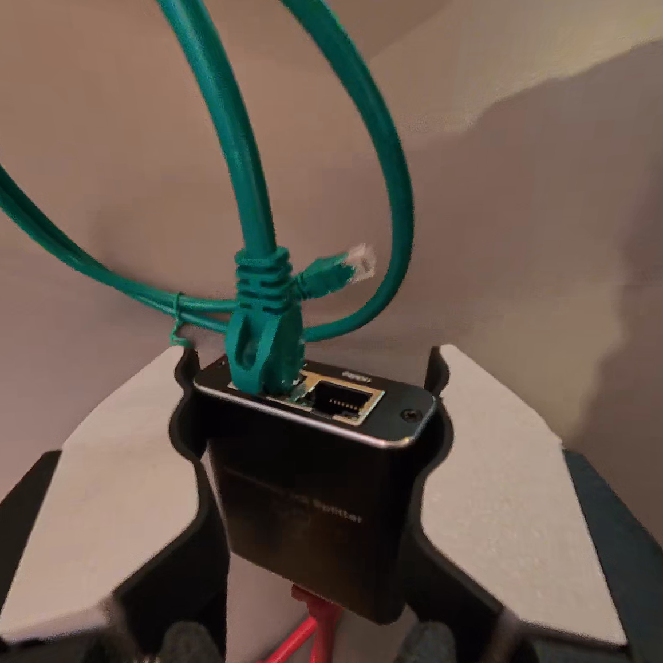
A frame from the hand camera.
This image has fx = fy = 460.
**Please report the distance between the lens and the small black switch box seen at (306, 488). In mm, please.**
Around 96 mm.

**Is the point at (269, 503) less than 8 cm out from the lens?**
No.

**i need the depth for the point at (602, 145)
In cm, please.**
Its depth is about 27.9 cm.

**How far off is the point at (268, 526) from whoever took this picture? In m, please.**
0.107 m or so.

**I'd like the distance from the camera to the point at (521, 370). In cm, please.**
Approximately 23.7 cm.

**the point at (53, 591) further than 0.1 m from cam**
No.

